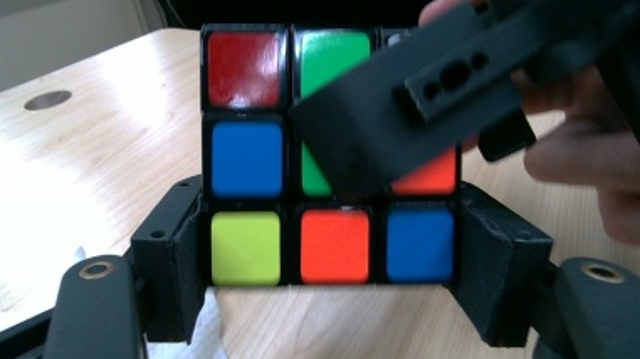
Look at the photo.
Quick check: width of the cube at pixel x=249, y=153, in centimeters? ~1.5 cm
